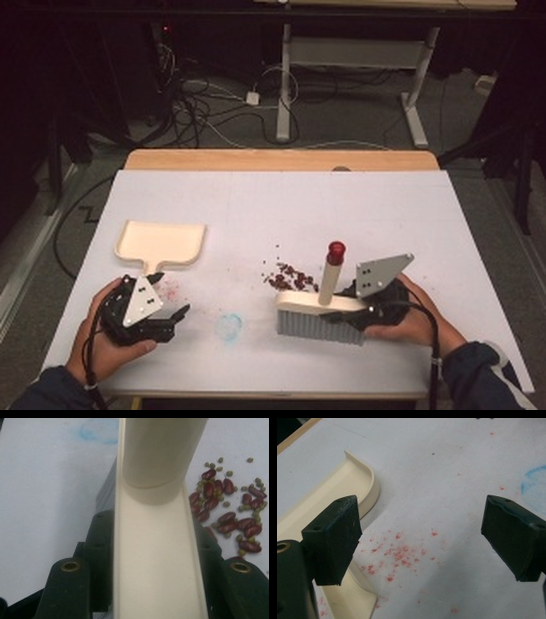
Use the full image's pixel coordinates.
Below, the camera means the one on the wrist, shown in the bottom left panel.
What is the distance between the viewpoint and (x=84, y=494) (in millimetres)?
191

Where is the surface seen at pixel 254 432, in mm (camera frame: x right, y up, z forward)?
(126, 91, 252)

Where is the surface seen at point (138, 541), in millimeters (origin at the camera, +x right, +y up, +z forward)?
(1, -8, 82)

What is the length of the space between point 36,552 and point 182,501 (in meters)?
0.115

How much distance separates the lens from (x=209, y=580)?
7.8cm

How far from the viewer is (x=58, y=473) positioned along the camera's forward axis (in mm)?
204

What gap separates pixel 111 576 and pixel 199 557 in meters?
0.031

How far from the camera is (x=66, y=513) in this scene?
0.180 metres

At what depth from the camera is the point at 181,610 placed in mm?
68

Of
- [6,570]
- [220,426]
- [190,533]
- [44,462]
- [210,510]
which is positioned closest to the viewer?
[190,533]

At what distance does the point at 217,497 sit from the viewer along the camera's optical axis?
19.6cm

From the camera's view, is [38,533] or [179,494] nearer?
[179,494]

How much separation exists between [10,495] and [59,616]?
0.165 m

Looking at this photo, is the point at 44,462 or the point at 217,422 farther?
the point at 217,422

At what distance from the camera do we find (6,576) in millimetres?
149

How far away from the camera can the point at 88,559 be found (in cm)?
7.9
